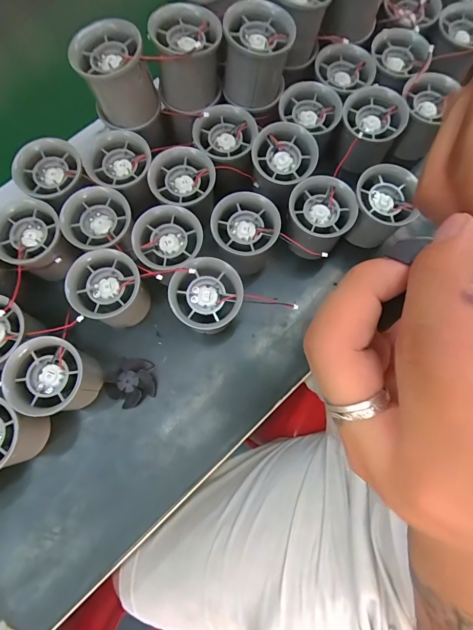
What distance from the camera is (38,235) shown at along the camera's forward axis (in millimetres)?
287

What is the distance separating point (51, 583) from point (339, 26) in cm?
53.9

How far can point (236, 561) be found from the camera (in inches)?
15.15

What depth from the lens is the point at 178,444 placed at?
29.3cm

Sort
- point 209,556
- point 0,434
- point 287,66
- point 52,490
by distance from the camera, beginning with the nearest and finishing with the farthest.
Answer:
point 0,434, point 52,490, point 287,66, point 209,556

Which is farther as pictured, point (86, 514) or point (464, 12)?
point (464, 12)

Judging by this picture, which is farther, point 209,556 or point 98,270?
point 209,556

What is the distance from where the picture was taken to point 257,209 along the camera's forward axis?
0.294 meters

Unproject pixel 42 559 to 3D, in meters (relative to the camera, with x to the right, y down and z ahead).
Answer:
(-0.150, 0.189, 0.266)

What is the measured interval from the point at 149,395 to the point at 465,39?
18.21 inches

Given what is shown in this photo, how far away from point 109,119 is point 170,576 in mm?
480

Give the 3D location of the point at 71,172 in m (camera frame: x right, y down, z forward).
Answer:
(-0.142, -0.123, 0.297)

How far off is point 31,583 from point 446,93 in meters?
0.545

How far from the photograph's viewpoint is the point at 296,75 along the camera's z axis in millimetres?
326

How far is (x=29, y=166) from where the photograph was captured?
0.967 feet

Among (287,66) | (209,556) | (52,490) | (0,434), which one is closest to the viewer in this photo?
(0,434)

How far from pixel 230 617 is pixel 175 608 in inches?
2.72

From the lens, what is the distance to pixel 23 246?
0.933ft

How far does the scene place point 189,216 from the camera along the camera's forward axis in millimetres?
284

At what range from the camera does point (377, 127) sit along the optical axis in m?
0.315

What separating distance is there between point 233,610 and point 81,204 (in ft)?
1.457

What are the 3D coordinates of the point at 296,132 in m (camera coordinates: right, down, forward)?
(0.052, -0.159, 0.301)
